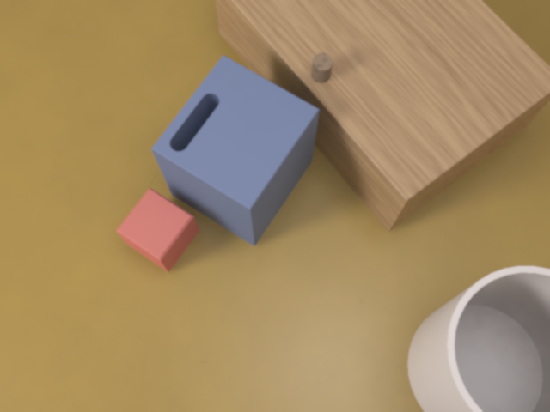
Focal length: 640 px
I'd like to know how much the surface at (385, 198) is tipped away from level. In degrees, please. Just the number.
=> 90
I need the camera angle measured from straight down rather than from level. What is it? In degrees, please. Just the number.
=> 19
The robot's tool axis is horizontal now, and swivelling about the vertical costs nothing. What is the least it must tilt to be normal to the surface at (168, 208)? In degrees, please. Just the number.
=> 89
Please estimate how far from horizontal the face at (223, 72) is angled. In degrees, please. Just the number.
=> 0
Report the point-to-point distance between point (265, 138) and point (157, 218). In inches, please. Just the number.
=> 3
